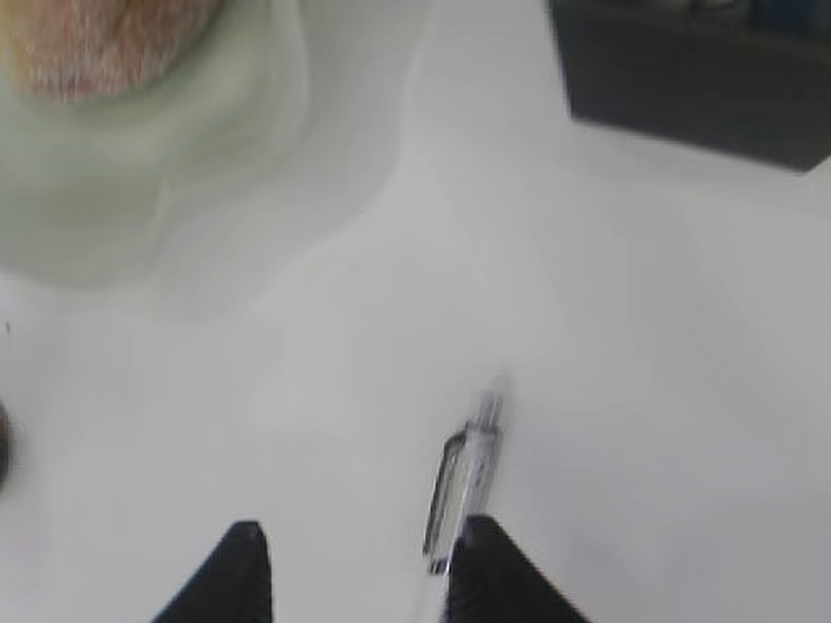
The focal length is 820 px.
the pen holder at [736, 87] target offset from the fingertips: 8.3 cm right, then 5.5 cm up, then 8.2 cm forward
